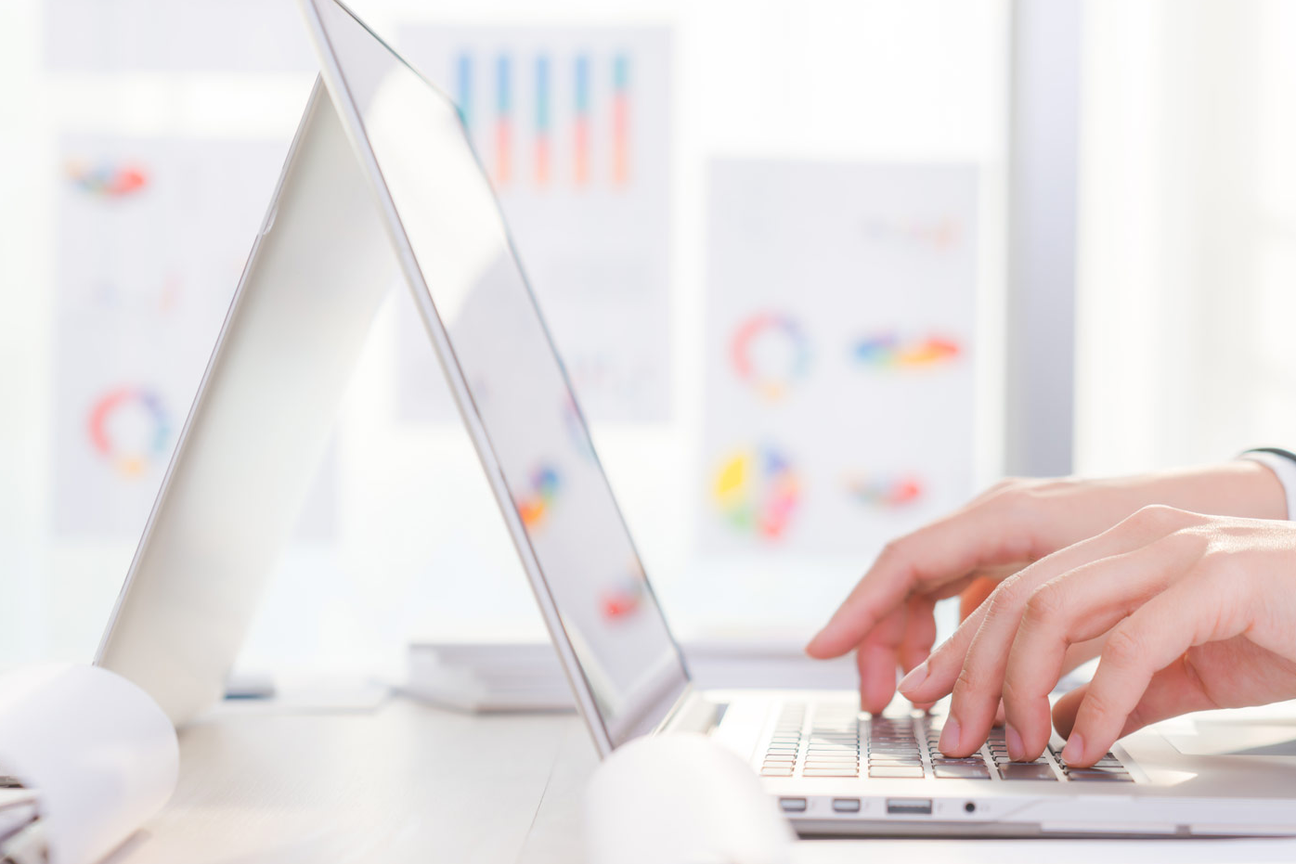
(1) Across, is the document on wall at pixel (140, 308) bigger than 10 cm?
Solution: Yes
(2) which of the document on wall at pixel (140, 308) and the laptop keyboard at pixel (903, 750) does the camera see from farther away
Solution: The document on wall
